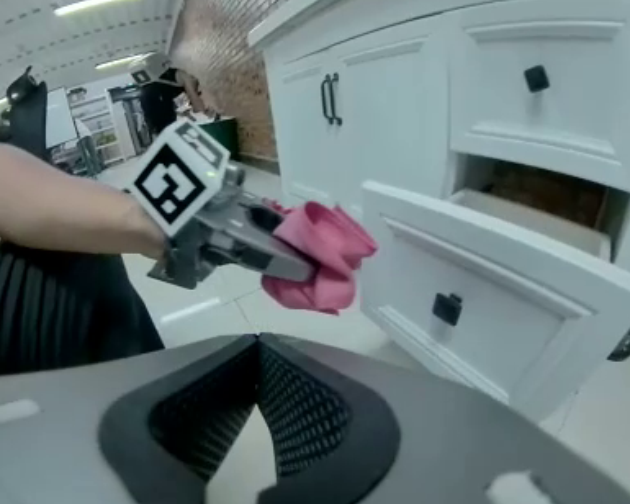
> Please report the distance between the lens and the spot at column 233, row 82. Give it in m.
around 1.956 m
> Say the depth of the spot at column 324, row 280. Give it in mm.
around 228 mm
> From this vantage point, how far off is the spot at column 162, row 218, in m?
around 0.176 m
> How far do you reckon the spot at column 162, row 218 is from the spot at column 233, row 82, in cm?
around 248.4 cm
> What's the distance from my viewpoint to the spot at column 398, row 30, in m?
around 0.342 m
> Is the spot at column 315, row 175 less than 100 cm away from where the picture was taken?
yes
